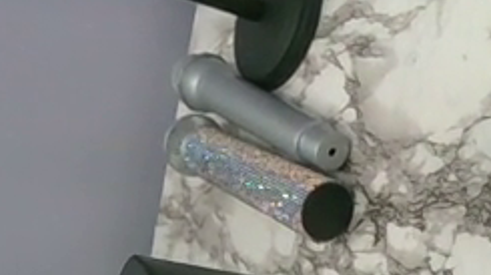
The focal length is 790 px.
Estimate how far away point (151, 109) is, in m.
0.80
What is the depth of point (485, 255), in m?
0.40
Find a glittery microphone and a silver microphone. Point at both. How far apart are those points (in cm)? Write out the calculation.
Glittery microphone: at (257, 177), depth ≈ 52.2 cm
Silver microphone: at (261, 113), depth ≈ 54.8 cm
Difference in the image plane ≈ 4.6 cm
Depth difference = 54.8 − 52.2 = 2.6 cm
Total distance = √(difference in the image plane² + depth difference²) = √(4.6² + 2.6²) = 5.3 cm
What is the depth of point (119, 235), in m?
0.79
